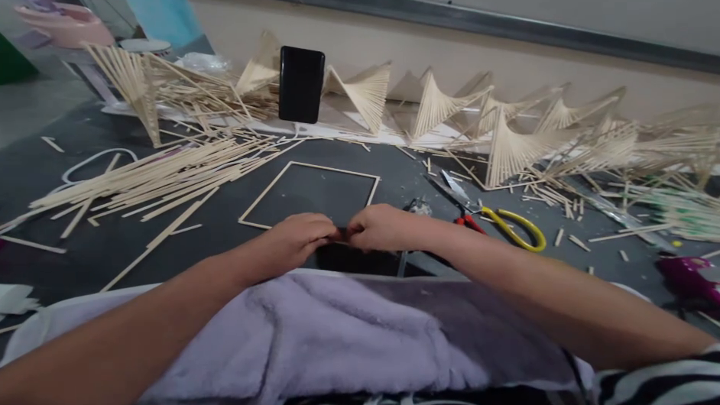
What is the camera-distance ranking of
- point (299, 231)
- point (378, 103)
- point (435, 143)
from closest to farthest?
1. point (299, 231)
2. point (378, 103)
3. point (435, 143)

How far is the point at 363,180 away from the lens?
0.421 metres

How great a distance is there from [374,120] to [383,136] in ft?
0.166

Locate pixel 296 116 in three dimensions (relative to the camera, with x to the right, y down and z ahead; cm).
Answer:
(-12.4, -22.2, 44.5)

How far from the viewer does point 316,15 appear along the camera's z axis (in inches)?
15.20

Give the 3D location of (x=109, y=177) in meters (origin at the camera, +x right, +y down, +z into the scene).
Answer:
(-0.351, -0.047, 0.338)

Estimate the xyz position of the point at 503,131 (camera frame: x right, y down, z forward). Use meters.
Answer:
(0.257, -0.169, 0.413)

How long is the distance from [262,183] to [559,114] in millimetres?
689

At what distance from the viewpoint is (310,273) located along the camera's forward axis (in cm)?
30.9

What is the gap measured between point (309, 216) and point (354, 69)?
0.431m

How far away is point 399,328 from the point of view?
0.281 m

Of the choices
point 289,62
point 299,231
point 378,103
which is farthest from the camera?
point 378,103

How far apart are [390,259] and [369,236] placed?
96 mm

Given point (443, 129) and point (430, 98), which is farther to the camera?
point (443, 129)

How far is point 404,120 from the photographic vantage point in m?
0.567

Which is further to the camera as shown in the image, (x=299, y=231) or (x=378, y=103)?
(x=378, y=103)

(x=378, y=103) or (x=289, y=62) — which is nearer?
(x=289, y=62)

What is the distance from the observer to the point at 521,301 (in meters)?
0.228

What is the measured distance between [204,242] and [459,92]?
64.2 cm

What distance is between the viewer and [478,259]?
0.751 feet

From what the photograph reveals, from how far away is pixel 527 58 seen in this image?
464 mm

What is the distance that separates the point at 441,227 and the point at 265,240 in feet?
0.602

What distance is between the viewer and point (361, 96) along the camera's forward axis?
1.477 feet
